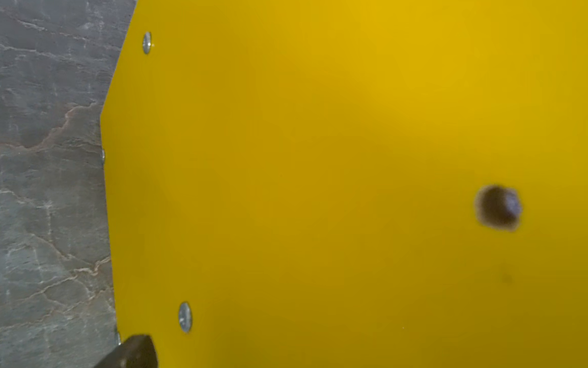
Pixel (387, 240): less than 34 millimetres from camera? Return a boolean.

false

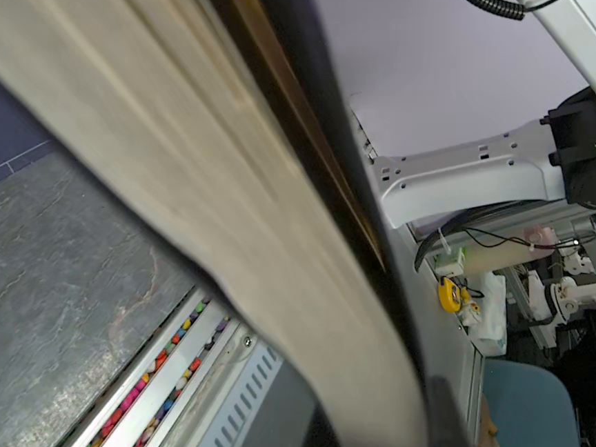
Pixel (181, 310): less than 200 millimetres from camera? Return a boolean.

false

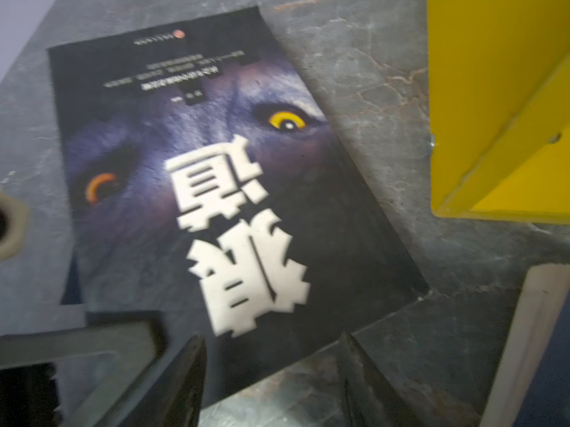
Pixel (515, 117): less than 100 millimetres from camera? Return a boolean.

true

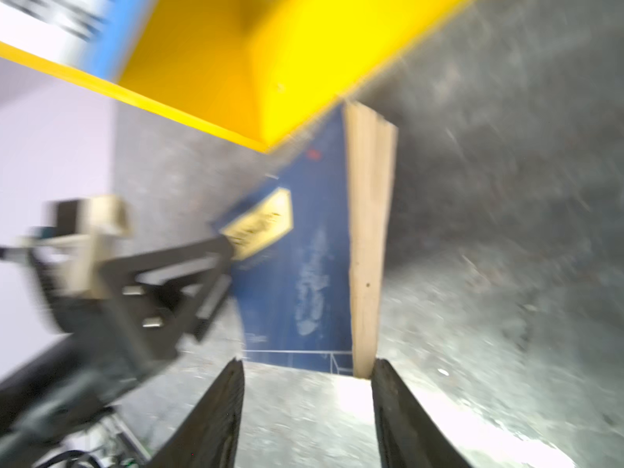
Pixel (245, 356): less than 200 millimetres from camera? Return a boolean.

false

